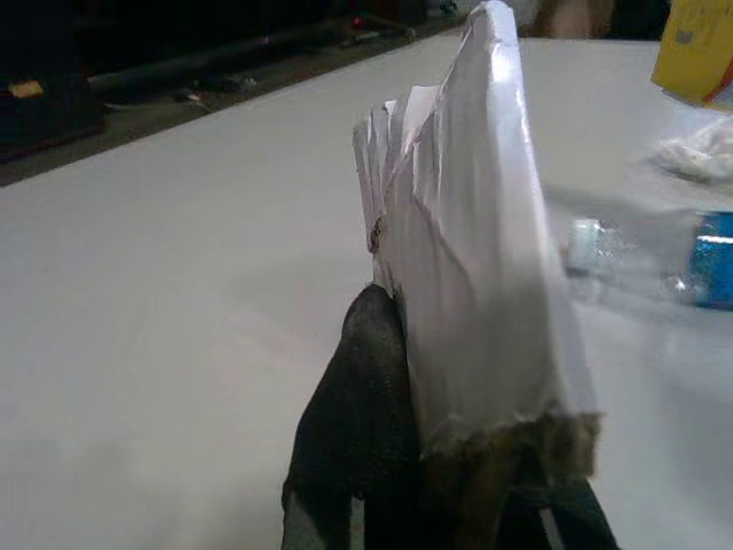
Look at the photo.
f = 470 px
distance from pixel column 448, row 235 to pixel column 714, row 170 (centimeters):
42.5
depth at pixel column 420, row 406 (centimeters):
6.2
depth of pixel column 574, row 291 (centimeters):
27.1
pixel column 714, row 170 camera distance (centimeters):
38.0
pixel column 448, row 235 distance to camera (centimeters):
6.4
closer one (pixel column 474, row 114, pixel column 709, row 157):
pixel column 474, row 114
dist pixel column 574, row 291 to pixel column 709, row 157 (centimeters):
24.4
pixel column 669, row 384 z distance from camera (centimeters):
21.6
